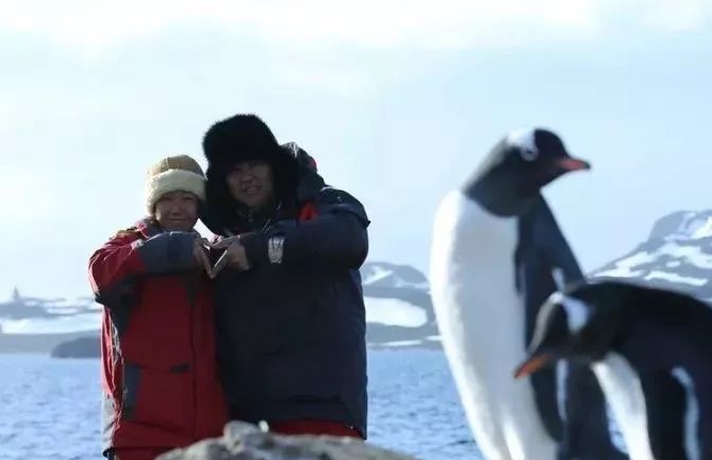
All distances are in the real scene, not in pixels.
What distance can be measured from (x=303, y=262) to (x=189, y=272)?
0.41 metres

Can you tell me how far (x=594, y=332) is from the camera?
4.31 m

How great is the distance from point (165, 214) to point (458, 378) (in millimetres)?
1351

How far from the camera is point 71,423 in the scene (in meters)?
58.4

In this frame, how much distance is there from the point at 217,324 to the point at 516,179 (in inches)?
57.1

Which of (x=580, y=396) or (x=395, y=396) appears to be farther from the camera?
(x=395, y=396)

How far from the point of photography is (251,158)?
5951 millimetres

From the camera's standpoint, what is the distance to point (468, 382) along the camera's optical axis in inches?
201

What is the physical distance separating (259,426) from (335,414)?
0.46 metres

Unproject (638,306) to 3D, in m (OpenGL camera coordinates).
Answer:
(0.69, -0.19, -4.34)

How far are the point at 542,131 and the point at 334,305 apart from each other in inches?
53.9

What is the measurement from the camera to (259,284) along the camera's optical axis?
5.87 metres

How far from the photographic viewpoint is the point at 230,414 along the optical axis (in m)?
6.07

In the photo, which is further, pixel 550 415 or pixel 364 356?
pixel 364 356

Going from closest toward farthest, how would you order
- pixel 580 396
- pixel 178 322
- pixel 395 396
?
pixel 580 396 → pixel 178 322 → pixel 395 396

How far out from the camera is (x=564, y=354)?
14.3 feet

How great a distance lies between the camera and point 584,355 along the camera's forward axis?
4350 millimetres

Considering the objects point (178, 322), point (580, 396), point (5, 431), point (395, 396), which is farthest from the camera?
point (395, 396)

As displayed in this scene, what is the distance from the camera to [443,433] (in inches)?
1711

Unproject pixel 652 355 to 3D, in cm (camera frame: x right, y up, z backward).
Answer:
(73, -31, -433)

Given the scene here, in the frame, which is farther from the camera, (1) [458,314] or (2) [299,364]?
(2) [299,364]

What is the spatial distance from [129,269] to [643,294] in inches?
78.1

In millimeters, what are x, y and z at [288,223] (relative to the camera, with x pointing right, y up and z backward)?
(-215, 22, -5735)
